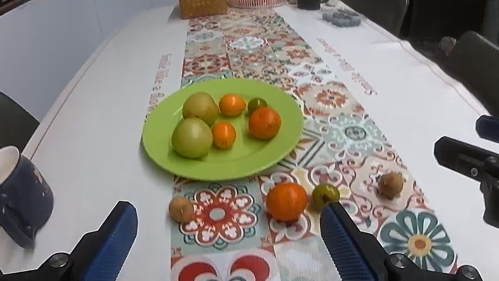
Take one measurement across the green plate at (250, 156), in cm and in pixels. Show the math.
Actual size ≈ 21.5 cm
Opposite edges: (143, 129), (301, 129)
Apparent size = 301 - 143 = 158 px
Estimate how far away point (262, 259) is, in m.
0.234
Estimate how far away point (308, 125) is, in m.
0.379
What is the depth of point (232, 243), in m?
0.251
